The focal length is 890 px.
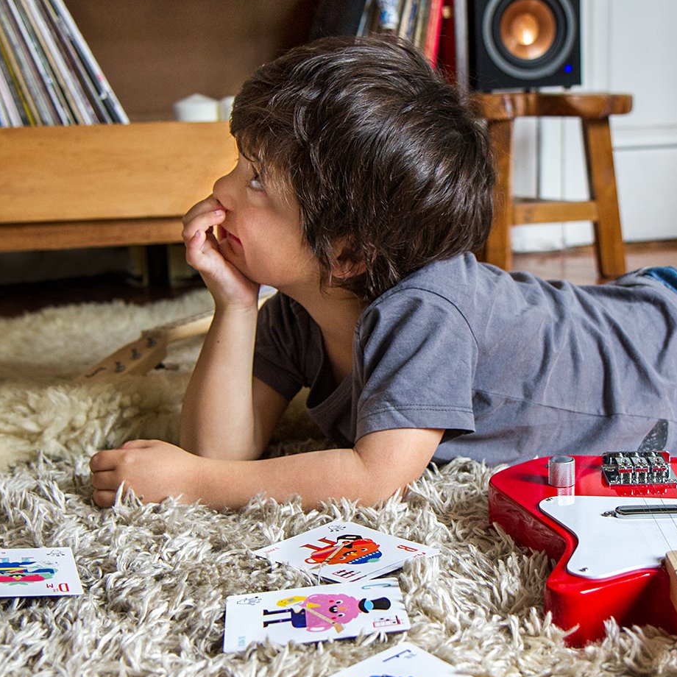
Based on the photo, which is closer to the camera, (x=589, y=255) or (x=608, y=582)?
(x=608, y=582)

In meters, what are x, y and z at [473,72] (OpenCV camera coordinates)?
(0.33, -0.65, 2.20)

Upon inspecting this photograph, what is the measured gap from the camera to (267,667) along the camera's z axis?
23.8 inches

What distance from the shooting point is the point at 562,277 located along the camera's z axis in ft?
7.50

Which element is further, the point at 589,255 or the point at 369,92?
the point at 589,255

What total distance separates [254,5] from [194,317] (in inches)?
46.2

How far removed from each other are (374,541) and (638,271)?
699 mm

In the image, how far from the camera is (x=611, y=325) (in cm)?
108

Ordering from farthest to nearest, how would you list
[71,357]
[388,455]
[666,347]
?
[71,357] > [666,347] > [388,455]

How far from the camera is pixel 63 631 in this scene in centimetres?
67

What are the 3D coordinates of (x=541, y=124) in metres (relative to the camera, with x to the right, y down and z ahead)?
(0.64, -0.67, 2.82)

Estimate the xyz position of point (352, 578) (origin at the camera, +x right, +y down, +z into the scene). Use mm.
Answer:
(12, 196, 731)

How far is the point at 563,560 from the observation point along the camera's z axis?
0.68 meters

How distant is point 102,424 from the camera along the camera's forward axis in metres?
1.13

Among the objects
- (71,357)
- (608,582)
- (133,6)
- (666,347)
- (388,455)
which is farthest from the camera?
(133,6)

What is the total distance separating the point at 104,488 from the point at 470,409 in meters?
0.39

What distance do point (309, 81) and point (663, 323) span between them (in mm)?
528

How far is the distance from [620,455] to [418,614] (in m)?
0.29

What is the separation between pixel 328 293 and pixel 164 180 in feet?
3.25

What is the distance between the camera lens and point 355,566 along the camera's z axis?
0.75 m

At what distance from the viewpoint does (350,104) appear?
0.91 meters

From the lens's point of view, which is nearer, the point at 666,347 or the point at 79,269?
the point at 666,347

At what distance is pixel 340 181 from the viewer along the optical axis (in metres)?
0.91
